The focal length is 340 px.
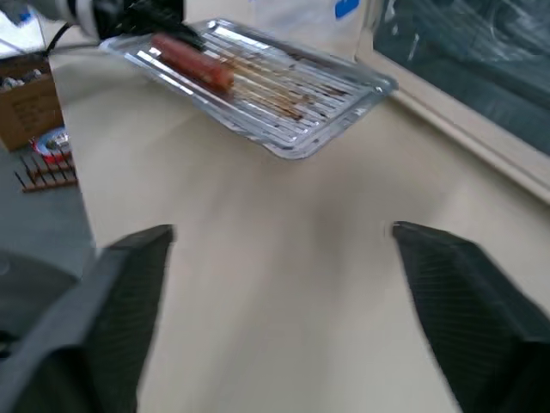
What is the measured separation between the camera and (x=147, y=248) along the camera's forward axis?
3.16 inches

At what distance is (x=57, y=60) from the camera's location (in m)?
0.40

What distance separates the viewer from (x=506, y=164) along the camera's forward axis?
0.831 feet

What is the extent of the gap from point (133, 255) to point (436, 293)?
69 mm

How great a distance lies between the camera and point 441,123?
11.27 inches

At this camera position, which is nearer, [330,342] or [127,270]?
[127,270]

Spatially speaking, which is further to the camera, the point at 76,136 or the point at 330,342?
the point at 76,136

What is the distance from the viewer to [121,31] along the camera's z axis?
31.9 centimetres

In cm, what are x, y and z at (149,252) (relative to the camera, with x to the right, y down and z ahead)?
(-2.9, 1.1, 8.1)

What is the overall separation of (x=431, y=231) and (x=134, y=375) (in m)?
0.08

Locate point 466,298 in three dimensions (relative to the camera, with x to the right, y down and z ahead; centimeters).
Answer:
(3.9, 1.9, 6.7)

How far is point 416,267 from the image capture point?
0.09m

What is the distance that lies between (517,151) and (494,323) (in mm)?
240

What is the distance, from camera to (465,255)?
72 mm

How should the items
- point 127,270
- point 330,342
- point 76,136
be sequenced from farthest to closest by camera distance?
1. point 76,136
2. point 330,342
3. point 127,270

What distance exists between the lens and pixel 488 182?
27.1 centimetres

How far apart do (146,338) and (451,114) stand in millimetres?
290

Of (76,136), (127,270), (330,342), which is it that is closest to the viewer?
(127,270)

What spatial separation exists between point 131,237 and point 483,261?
8.1 centimetres

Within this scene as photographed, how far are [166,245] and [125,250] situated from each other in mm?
22

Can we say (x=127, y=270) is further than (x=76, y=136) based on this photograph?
No

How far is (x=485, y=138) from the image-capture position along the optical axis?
262 millimetres

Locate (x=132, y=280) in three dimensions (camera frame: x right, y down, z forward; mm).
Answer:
(-29, 15, 71)
